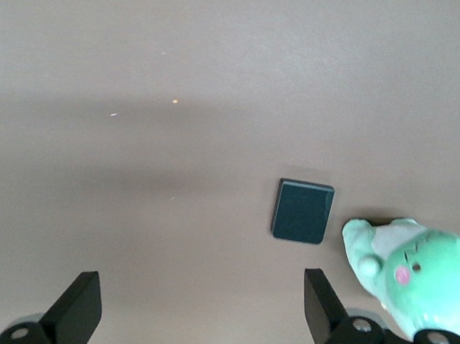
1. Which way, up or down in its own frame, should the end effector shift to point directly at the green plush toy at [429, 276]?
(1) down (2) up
1
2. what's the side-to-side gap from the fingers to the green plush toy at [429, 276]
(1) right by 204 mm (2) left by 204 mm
1
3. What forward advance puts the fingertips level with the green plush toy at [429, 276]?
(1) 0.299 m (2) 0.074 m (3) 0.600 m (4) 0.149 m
4
